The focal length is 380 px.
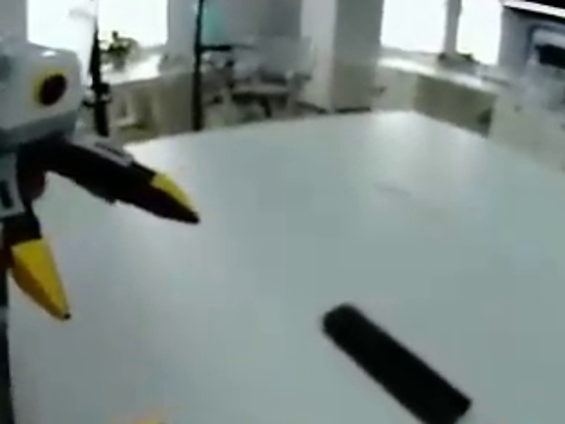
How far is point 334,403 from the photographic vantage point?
0.262m

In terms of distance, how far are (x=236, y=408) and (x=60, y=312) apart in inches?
5.88

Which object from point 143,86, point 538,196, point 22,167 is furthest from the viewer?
point 143,86

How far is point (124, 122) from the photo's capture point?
232.7 centimetres

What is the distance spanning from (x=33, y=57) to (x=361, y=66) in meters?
3.403

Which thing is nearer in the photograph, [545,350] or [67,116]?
[67,116]

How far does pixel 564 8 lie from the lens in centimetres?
325.4

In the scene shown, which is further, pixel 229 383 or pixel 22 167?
pixel 229 383

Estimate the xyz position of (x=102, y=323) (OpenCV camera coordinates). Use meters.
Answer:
(-0.173, 0.102, 0.327)

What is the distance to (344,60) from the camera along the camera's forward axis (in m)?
3.377

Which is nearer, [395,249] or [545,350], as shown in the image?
[545,350]

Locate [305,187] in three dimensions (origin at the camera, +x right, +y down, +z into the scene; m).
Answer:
(0.036, -0.039, 0.615)

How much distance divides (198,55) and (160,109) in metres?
0.519

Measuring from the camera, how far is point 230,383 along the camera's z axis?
0.277m

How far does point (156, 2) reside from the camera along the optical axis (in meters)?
2.901

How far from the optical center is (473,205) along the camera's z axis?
589 millimetres

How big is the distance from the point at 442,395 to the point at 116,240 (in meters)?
0.405

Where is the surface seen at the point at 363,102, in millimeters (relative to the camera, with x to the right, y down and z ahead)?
(726, -1016, 3380)

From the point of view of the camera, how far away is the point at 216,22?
6.248 ft

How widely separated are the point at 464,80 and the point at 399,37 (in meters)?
1.600

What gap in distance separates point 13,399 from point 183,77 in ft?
6.776

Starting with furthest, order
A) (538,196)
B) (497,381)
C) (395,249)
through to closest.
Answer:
(538,196) → (395,249) → (497,381)

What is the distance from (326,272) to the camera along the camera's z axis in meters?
0.411
